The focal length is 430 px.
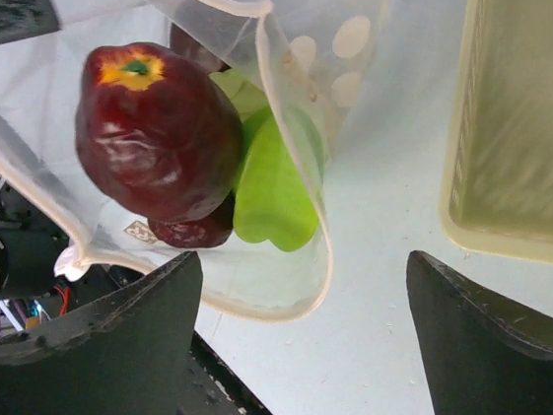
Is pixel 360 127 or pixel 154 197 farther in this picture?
pixel 360 127

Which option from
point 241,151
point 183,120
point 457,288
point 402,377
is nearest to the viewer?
point 457,288

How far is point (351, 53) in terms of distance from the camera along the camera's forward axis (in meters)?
0.326

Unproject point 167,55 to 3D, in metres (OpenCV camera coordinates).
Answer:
(-0.044, -0.061, 0.174)

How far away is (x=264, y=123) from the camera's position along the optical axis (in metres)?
0.202

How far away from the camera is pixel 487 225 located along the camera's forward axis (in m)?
0.275

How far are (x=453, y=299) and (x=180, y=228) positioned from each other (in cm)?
15.8

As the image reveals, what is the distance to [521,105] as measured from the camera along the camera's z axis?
0.895 feet

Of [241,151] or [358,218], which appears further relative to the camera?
[358,218]

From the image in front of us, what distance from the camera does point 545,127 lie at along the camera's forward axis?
266 millimetres

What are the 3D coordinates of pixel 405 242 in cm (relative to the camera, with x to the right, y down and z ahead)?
(9.3, 2.5, 29.9)

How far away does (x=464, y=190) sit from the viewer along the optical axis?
28.3 cm

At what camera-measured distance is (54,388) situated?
64mm

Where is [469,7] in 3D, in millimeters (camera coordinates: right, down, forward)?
(105, -109, 223)

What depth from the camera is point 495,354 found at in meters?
0.077

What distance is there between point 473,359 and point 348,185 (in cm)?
23.7

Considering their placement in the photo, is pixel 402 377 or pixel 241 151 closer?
pixel 241 151

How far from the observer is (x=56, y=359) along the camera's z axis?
6.4cm

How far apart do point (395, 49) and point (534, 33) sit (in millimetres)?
93

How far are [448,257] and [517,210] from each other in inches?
2.15

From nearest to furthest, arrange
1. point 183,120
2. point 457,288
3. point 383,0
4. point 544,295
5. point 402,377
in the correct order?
1. point 457,288
2. point 183,120
3. point 544,295
4. point 402,377
5. point 383,0

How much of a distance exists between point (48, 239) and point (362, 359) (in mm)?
298

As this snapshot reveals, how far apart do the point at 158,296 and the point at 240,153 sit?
10.6 centimetres
